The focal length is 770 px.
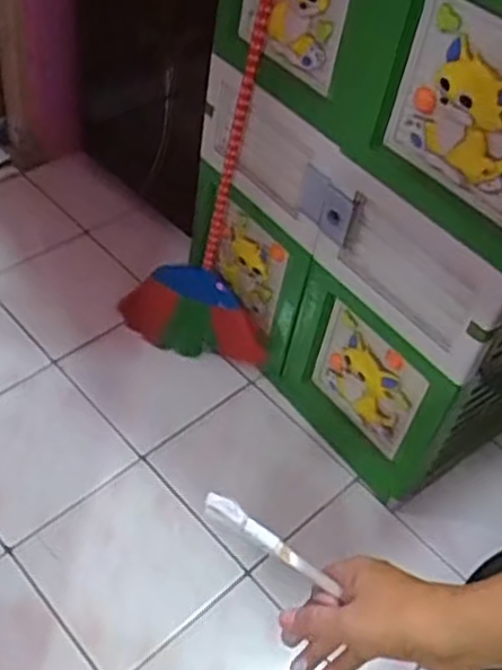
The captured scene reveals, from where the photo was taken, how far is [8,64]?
6.368 feet

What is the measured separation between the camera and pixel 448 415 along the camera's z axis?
53.53 inches

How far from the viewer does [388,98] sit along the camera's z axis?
1.08m

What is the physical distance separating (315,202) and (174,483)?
1.970 ft

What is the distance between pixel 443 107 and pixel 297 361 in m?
0.66

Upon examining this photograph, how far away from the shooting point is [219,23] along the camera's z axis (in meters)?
1.30

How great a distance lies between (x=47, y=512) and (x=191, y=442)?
0.30m

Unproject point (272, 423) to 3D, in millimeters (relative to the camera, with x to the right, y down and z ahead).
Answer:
(42, 177, 1567)

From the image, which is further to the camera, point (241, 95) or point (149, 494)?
point (149, 494)

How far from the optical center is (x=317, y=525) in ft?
4.77

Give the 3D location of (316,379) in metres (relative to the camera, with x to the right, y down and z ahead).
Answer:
(0.127, 0.087, 1.531)

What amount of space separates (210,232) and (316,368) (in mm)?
374

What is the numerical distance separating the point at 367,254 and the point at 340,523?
20.66 inches

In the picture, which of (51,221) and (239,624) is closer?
(239,624)

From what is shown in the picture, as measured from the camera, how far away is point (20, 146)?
2.11 meters

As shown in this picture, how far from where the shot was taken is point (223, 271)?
167.2 centimetres

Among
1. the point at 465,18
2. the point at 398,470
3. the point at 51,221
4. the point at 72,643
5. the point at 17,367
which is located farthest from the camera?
the point at 51,221

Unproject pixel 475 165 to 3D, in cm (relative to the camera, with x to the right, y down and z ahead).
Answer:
(29.6, -22.5, 102.7)

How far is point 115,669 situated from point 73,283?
2.930ft

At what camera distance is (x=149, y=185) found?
206.1 centimetres

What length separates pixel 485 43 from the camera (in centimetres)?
94.1

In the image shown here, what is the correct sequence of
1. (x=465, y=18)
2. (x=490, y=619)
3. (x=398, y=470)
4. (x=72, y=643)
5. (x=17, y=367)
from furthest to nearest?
(x=17, y=367), (x=398, y=470), (x=72, y=643), (x=465, y=18), (x=490, y=619)

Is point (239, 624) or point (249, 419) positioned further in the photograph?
point (249, 419)
